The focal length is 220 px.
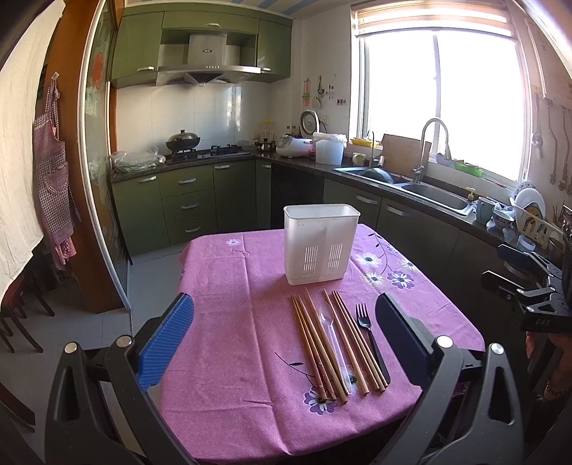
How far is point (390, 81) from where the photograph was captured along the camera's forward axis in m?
1.27

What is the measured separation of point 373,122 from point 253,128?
135.3 centimetres

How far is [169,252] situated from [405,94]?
235.0 centimetres

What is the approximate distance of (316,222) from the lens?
39.0cm

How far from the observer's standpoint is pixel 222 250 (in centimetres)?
57.4

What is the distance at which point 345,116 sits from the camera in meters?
1.60

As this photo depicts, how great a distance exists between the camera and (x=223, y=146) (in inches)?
85.43

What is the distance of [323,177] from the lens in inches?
48.87

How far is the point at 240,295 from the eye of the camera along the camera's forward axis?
0.42 metres

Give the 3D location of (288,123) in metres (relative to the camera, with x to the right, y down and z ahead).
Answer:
(0.049, -1.146, 2.077)

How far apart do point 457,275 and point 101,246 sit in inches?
68.58

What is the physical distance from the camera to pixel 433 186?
107.5 centimetres

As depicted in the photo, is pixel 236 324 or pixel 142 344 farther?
pixel 236 324

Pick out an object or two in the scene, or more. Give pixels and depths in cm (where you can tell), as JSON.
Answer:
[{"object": "black plastic fork", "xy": [375, 346], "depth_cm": 31.0}, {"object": "clear plastic spoon", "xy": [330, 332]}, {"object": "sink", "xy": [432, 189], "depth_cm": 103.8}, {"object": "wok", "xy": [184, 139], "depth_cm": 160.0}, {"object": "white slotted utensil holder", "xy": [320, 243], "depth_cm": 41.5}, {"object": "pink cloth", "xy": [228, 322], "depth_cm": 35.8}]

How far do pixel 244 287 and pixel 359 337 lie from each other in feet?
0.82

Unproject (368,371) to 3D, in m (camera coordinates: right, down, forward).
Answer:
(0.127, 0.207, 0.269)

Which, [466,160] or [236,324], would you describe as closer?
[236,324]

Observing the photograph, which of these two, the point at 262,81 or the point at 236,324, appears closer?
the point at 236,324
